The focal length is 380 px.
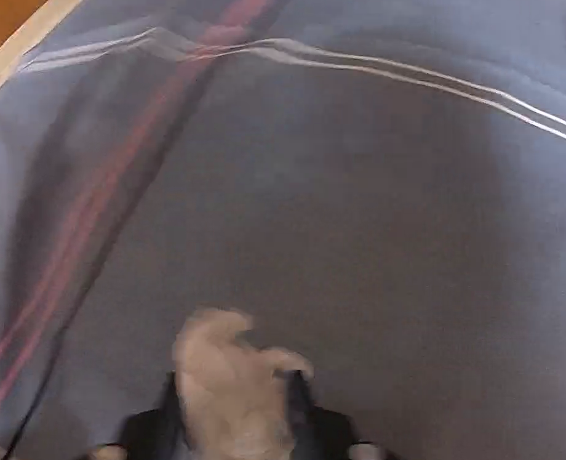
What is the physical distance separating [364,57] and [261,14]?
104 millimetres

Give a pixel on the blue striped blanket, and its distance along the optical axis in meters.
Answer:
[366, 194], 0.183 meters

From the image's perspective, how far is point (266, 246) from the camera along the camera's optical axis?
179mm

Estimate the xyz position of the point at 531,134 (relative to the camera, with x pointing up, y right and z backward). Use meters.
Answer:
(0.061, 0.147, -0.184)

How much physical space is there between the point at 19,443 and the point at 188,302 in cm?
13.3

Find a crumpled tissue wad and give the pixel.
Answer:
(235, 403)

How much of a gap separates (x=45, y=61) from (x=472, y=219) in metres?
0.428

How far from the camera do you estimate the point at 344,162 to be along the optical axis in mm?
193

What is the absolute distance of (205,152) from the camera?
21.3 centimetres

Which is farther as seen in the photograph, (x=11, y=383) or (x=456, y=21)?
(x=456, y=21)

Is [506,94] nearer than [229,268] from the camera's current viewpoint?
No

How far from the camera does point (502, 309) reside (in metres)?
0.145

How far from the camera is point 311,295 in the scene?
0.164 meters

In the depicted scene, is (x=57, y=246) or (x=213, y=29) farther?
(x=213, y=29)

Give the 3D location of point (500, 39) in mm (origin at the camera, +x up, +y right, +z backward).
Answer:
(150, 166, -226)

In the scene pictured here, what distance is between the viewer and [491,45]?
223 mm

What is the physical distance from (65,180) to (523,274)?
0.276m

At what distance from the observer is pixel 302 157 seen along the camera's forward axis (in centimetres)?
19.9

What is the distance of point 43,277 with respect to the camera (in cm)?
19.6
